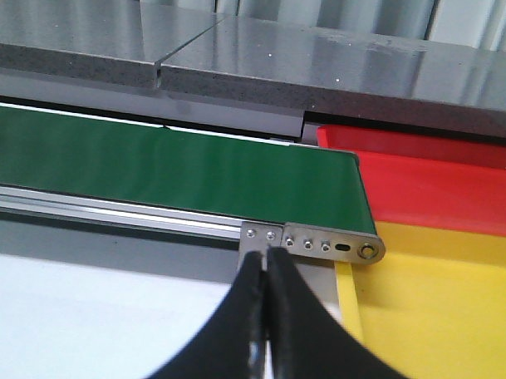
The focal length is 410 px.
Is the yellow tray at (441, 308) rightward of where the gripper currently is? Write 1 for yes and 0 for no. 1
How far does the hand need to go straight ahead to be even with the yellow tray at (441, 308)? Roughly 7.6 in.
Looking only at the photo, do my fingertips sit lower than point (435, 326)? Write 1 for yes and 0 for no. 0.
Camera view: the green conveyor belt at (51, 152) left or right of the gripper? The answer is left.
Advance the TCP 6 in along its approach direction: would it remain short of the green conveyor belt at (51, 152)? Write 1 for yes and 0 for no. 1
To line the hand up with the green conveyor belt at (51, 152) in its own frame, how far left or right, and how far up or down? It's 7.9 in left and 1.9 in down in the gripper's frame.
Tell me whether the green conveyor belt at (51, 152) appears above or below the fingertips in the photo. In the photo, the green conveyor belt at (51, 152) is above the fingertips.
